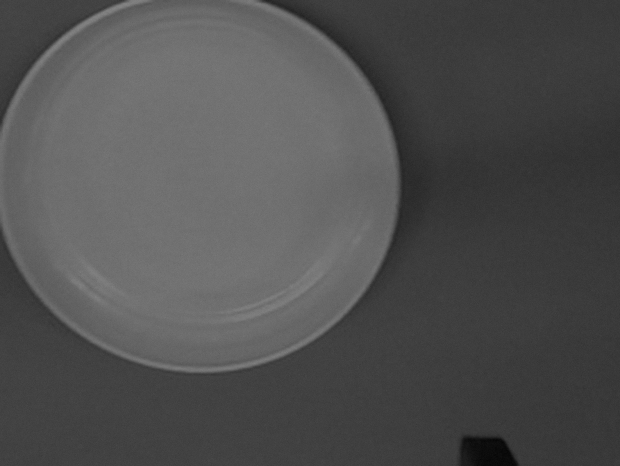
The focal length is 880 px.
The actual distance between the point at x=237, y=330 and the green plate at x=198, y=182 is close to 84 millimeters.
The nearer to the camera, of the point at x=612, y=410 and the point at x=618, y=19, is the point at x=618, y=19.
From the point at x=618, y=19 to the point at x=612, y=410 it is 220 millimeters.
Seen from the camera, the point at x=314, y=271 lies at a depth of 467 millimeters.
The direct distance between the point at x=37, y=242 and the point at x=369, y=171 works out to 174 millimeters.
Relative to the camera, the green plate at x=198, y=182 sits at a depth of 452 millimeters.
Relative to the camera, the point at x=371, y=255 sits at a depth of 453 millimeters.
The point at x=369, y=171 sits 442 millimeters from the camera.
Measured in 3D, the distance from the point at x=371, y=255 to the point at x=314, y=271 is 33 millimeters.
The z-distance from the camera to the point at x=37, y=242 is 450 millimeters.
